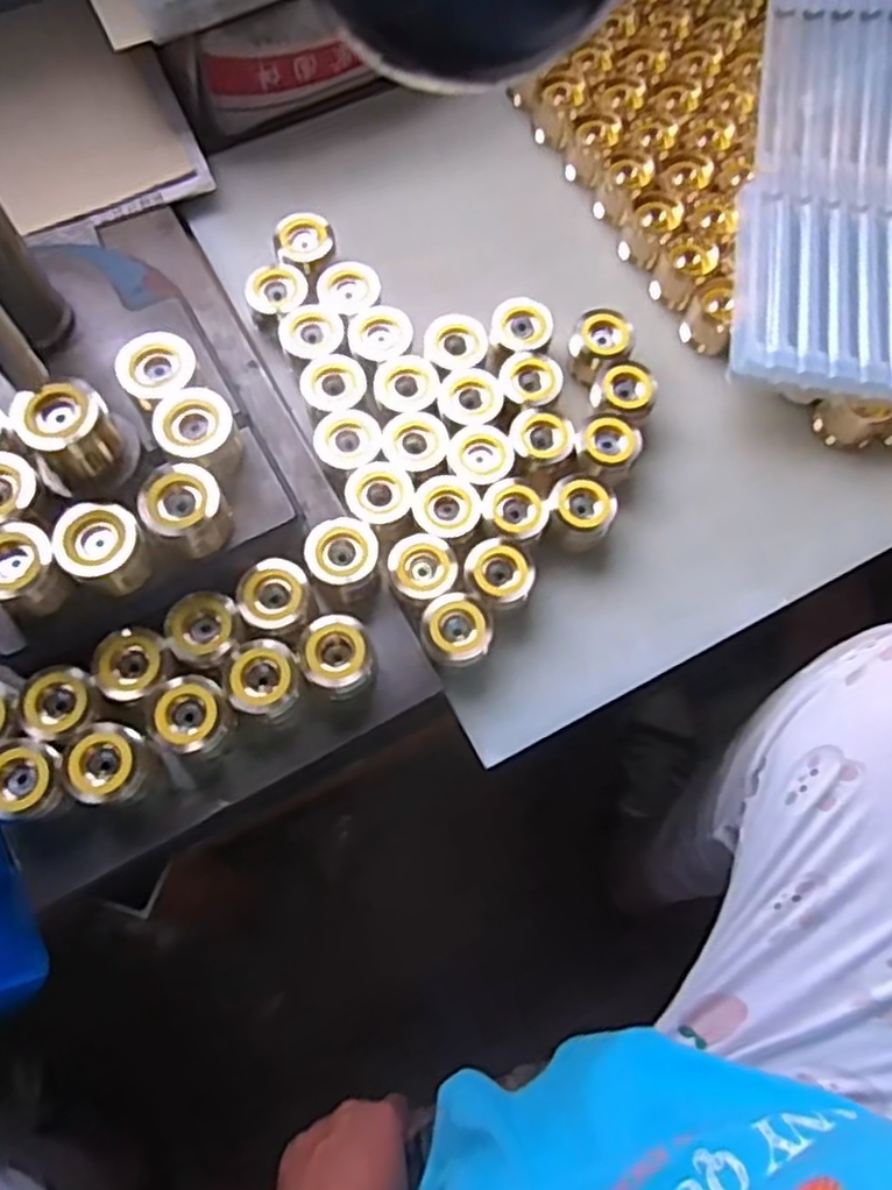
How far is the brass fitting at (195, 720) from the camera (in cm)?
44.0
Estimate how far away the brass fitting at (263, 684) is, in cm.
45.6
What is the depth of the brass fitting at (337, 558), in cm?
46.9
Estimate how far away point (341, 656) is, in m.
0.435
